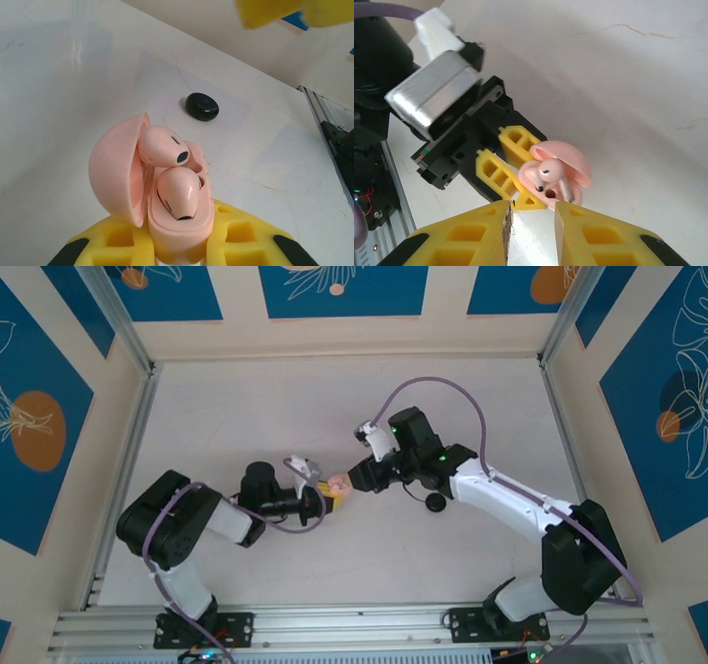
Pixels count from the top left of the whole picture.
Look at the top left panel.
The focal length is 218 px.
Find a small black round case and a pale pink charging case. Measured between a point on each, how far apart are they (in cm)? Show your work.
Small black round case: at (202, 107), depth ≈ 29.2 cm
Pale pink charging case: at (182, 224), depth ≈ 5.9 cm
Difference in the image plane ≈ 6.7 cm
Depth difference = 29.2 - 5.9 = 23.3 cm
Straight-line distance = √(difference in the image plane² + depth difference²) = √(6.7² + 23.3²) = 24.2 cm
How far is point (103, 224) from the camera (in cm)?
6.8
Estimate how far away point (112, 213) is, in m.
0.061
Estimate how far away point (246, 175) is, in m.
0.252
